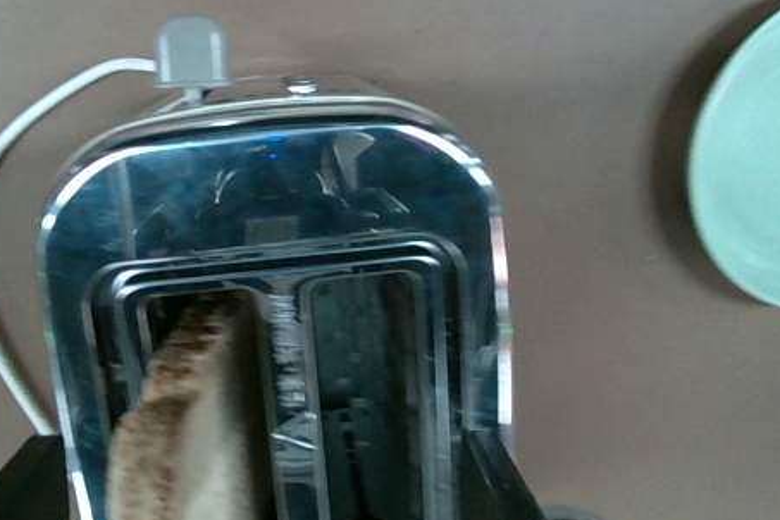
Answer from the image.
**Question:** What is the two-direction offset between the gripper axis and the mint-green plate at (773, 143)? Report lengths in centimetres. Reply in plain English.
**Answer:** Go 28.6 cm to the right and 7.2 cm up.

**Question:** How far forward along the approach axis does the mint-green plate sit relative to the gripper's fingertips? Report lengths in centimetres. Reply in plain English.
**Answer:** Roughly 23.8 cm.

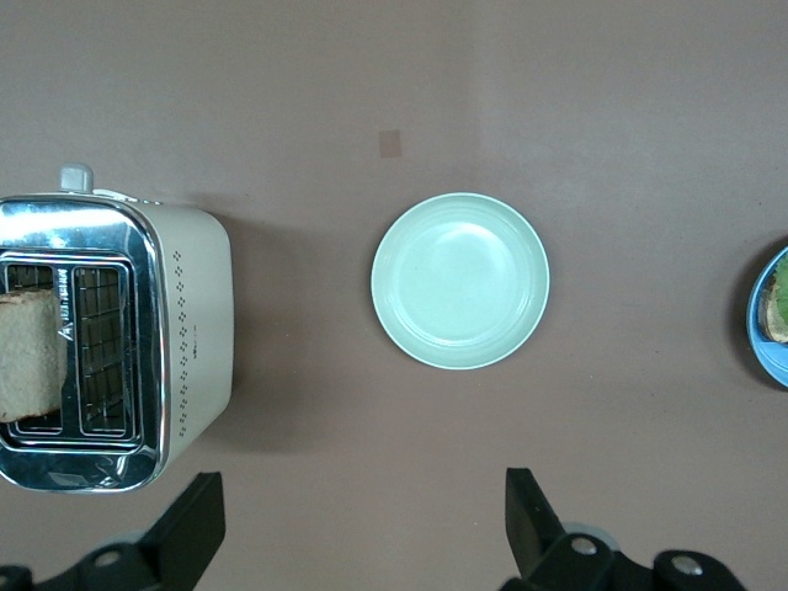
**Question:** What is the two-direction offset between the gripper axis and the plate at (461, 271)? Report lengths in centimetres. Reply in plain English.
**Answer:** Go 8.2 cm to the right and 6.2 cm up.

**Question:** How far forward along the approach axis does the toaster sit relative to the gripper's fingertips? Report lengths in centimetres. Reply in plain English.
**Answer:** Roughly 21.4 cm.

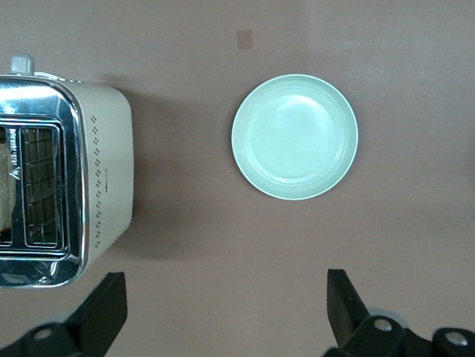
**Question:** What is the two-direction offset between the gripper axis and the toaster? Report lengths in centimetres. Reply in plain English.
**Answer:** Go 19.4 cm to the left and 6.7 cm up.

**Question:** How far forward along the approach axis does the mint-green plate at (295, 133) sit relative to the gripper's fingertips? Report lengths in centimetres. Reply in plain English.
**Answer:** Roughly 39.2 cm.

